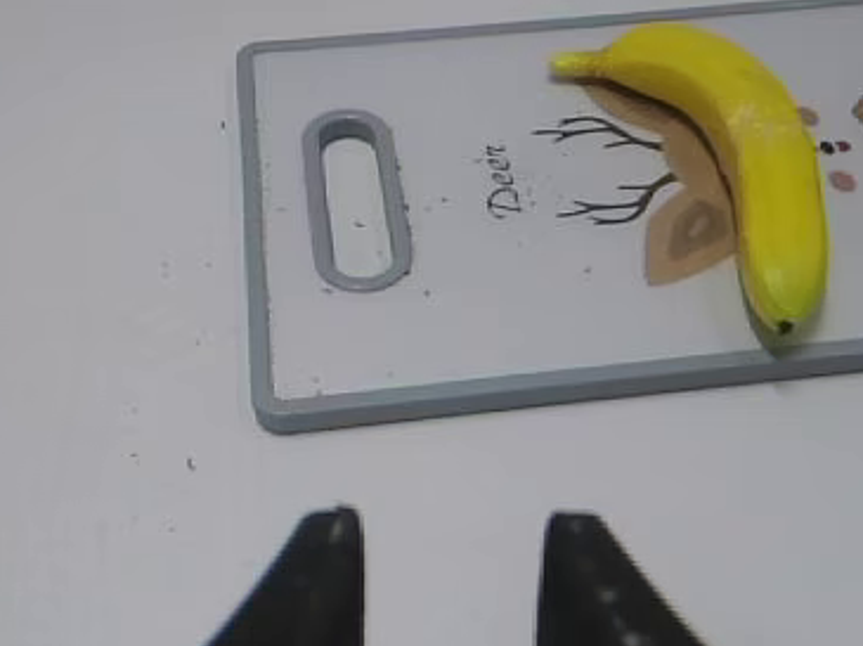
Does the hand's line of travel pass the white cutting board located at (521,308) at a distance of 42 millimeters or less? No
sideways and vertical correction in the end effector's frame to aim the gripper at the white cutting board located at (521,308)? Go 30 millimeters right and 88 millimeters down.
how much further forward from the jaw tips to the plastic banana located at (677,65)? 397 millimeters along the approach axis.
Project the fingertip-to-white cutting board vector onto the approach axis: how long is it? Close to 310 millimeters.
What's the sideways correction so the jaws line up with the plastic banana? 101 millimeters right, approximately.
